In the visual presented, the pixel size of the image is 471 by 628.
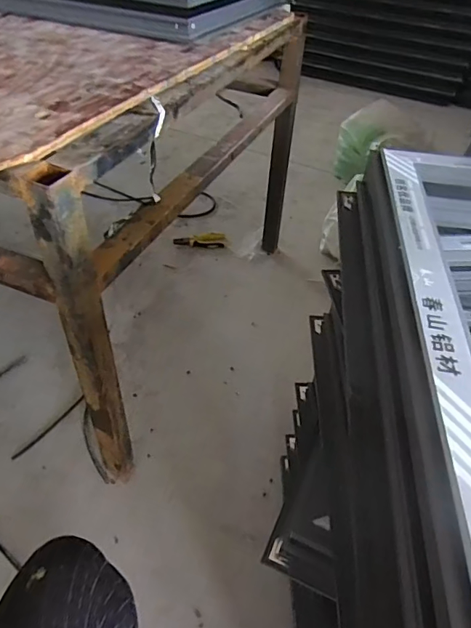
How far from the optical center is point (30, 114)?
62.0 centimetres

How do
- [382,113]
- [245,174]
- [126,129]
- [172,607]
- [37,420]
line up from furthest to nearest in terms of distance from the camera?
[245,174]
[382,113]
[37,420]
[172,607]
[126,129]

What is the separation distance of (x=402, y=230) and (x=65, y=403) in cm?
102.4

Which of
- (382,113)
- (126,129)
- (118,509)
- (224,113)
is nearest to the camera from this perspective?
(126,129)

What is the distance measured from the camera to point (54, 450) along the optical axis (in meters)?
1.076

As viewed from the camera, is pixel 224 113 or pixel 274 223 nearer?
pixel 274 223

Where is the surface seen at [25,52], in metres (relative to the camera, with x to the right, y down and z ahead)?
(-0.368, -0.457, 0.818)

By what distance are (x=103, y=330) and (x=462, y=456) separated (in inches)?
23.31

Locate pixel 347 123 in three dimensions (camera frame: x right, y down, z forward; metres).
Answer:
(0.440, -0.747, 1.834)

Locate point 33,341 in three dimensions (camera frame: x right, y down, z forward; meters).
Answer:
(-0.557, 0.077, 1.293)

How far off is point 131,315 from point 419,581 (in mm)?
1261

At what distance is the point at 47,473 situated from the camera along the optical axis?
1042 millimetres

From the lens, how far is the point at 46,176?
0.575 m

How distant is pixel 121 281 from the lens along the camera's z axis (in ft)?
5.027

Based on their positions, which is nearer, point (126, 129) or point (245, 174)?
point (126, 129)

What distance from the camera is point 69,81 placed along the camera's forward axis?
2.343 feet

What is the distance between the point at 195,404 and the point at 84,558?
0.686 metres

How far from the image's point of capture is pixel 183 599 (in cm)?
87.8

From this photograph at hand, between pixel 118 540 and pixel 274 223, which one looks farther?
pixel 274 223

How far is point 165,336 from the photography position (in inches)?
53.97

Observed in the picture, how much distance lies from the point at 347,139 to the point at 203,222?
2.088 feet

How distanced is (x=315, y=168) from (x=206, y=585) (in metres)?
1.451

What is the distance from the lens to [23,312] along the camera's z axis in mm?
1348
